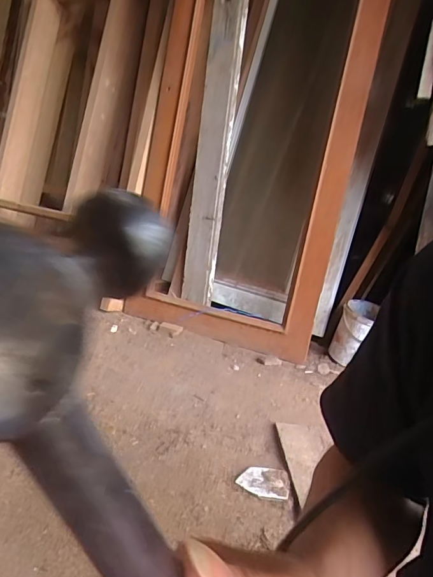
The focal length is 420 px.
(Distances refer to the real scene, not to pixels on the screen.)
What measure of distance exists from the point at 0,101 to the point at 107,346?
5.348 feet

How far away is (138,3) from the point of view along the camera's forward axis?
1.561 meters

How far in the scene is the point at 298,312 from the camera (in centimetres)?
151.3

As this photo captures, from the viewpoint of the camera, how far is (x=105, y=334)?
1.406 meters

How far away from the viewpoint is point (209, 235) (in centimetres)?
163.7

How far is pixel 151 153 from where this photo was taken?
1.652 meters

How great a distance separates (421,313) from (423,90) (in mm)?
1194

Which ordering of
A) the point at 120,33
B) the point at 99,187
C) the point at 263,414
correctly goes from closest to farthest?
the point at 263,414, the point at 120,33, the point at 99,187

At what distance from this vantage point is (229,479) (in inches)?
32.76

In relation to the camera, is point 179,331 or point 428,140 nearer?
point 428,140

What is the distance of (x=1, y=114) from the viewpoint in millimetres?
2195

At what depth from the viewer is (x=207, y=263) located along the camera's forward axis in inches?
65.05

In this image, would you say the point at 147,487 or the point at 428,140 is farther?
the point at 428,140

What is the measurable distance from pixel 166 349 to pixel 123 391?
288 mm

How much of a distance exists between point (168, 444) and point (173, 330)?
629mm

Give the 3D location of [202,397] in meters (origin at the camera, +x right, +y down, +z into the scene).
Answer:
(-0.039, 0.296, 1.127)

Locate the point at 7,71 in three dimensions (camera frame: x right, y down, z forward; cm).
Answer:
(-106.6, -110.5, 212.0)

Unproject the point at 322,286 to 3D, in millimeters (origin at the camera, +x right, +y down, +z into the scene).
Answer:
(384, -8, 1506)

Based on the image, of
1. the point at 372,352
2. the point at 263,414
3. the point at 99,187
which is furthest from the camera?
the point at 99,187

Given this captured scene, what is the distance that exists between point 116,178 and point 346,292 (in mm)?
1062

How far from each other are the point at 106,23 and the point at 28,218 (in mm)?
819

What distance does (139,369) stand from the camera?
1.231m

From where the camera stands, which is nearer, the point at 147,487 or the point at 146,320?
the point at 147,487
